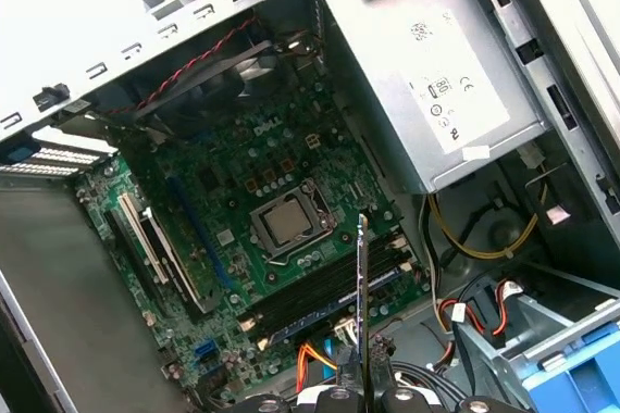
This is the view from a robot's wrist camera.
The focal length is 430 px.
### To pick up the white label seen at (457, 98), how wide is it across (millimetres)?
about 42 millimetres

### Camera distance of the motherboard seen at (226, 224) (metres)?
about 0.388 metres

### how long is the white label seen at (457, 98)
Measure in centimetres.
about 7.9 centimetres

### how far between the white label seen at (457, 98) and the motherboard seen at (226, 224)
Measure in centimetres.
about 23.3 centimetres

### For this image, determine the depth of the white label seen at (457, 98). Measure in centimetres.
about 24.7 centimetres

